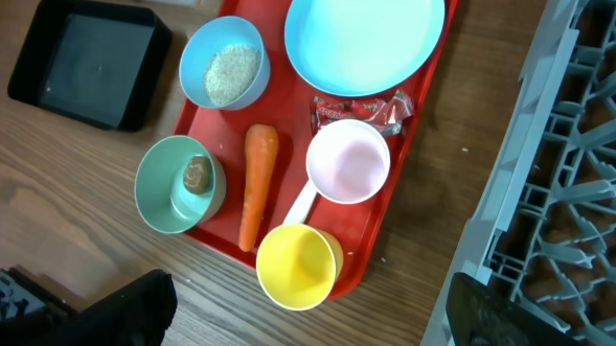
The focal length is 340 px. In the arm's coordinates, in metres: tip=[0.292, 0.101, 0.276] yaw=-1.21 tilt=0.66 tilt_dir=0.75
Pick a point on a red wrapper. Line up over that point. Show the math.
Red wrapper: pixel (384, 113)
Where the gripper would land: (383, 240)
Error right in the image ≈ 0.007 m
Error up in the image ≈ 0.132 m
Image right, in the arm's axes = (cos(yaw), sin(yaw)) = (cos(-1.21), sin(-1.21)) = (0.353, -0.936)
Image up, in the arm's axes = (-sin(yaw), cos(yaw)) = (0.936, 0.353)
Move = error right × image right + error up × image up = 0.007 × (0.353, -0.936) + 0.132 × (0.936, 0.353) = (0.126, 0.040) m
Goal = tip + move = (0.292, 0.101) + (0.126, 0.040) = (0.418, 0.141) m
Distance to move = √(0.126² + 0.040²) = 0.132 m
Lined up to begin with (within 0.02 m)? 0.132 ≥ 0.02, so no
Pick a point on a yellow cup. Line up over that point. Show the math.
Yellow cup: pixel (300, 253)
Where the gripper would land: (383, 240)
Error right in the image ≈ -0.089 m
Error up in the image ≈ -0.016 m
Image right, in the arm's axes = (cos(yaw), sin(yaw)) = (cos(-1.21), sin(-1.21)) = (0.353, -0.936)
Image up, in the arm's axes = (-sin(yaw), cos(yaw)) = (0.936, 0.353)
Move = error right × image right + error up × image up = -0.089 × (0.353, -0.936) + (-0.016) × (0.936, 0.353) = (-0.046, 0.078) m
Goal = tip + move = (0.292, 0.101) + (-0.046, 0.078) = (0.246, 0.179) m
Distance to move = √((-0.046)² + 0.078²) = 0.091 m
Lined up to begin with (within 0.02 m)? 0.091 ≥ 0.02, so no
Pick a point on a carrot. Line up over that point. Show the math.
Carrot: pixel (263, 136)
Where the gripper would land: (383, 240)
Error right in the image ≈ -0.128 m
Error up in the image ≈ 0.114 m
Image right, in the arm's axes = (cos(yaw), sin(yaw)) = (cos(-1.21), sin(-1.21)) = (0.353, -0.936)
Image up, in the arm's axes = (-sin(yaw), cos(yaw)) = (0.936, 0.353)
Move = error right × image right + error up × image up = -0.128 × (0.353, -0.936) + 0.114 × (0.936, 0.353) = (0.062, 0.160) m
Goal = tip + move = (0.292, 0.101) + (0.062, 0.160) = (0.354, 0.261) m
Distance to move = √(0.062² + 0.160²) = 0.172 m
Lined up to begin with (within 0.02 m)? 0.172 ≥ 0.02, so no
